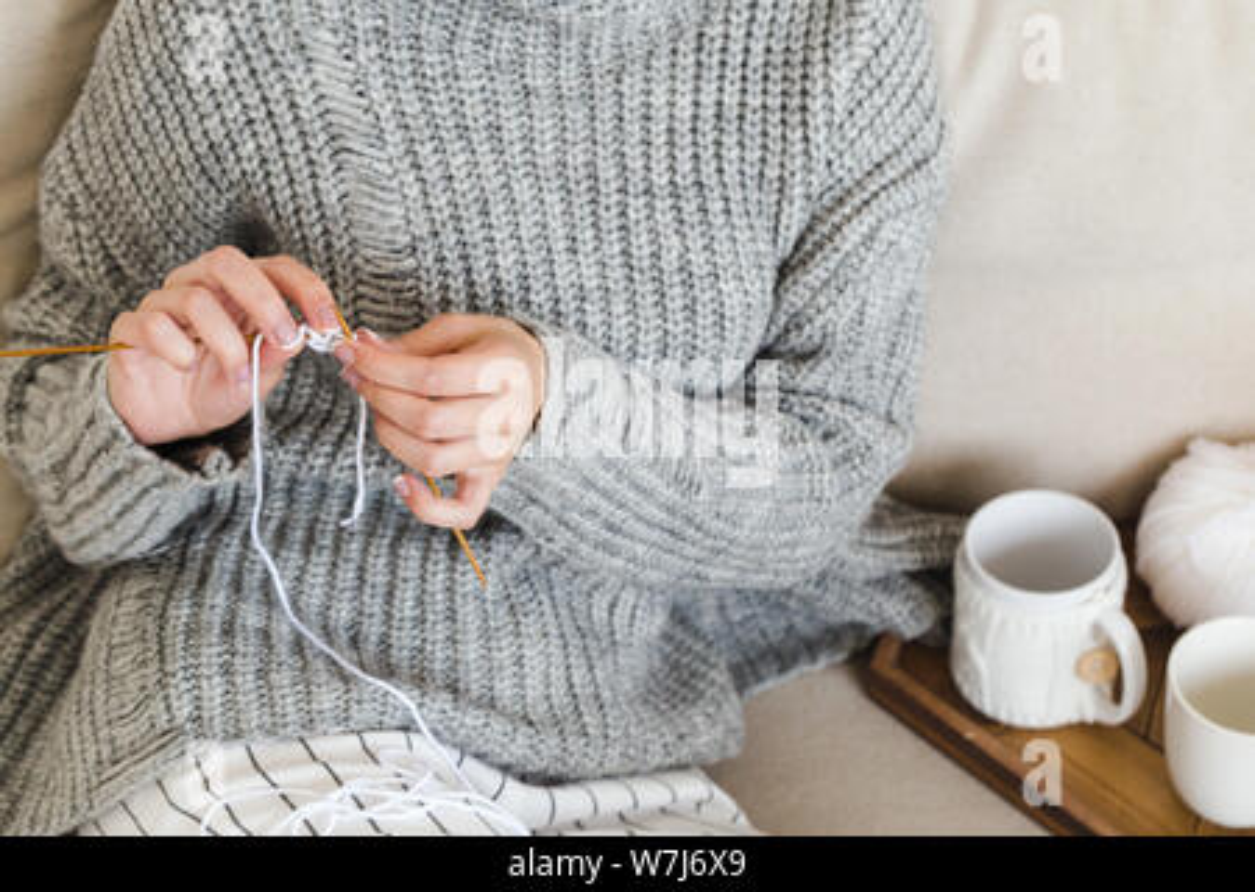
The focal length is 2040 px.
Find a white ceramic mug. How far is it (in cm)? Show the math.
Pixel: (1044, 614)
Opposite edges: (1019, 491), (1066, 723)
Size in pixels = √((1066 - 1019)² + (723 - 491)²) = 237 px
True size ≈ 11.9 cm
Depth = focal length × true size / size in pixels = 2040 × 11.9 / 237 = 102.4 cm
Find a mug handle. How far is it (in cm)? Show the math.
Pixel: (1128, 667)
Opposite edges: (1122, 611), (1125, 720)
Size in pixels = √((1125 - 1122)² + (720 - 611)²) = 109 px
True size ≈ 5.3 cm
Depth = focal length × true size / size in pixels = 2040 × 5.3 / 109 = 99.2 cm
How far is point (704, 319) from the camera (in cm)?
97.0
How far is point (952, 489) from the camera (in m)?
1.120
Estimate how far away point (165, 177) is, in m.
0.950
